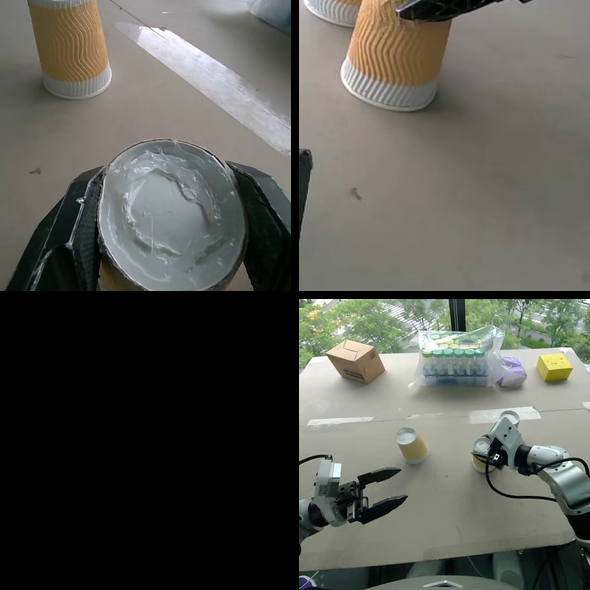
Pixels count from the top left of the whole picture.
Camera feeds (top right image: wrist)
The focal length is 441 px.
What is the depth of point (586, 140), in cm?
32.7
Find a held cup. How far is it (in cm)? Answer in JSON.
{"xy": [397, 30], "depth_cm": 26.2}
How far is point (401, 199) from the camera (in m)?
0.231
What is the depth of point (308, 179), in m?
0.100
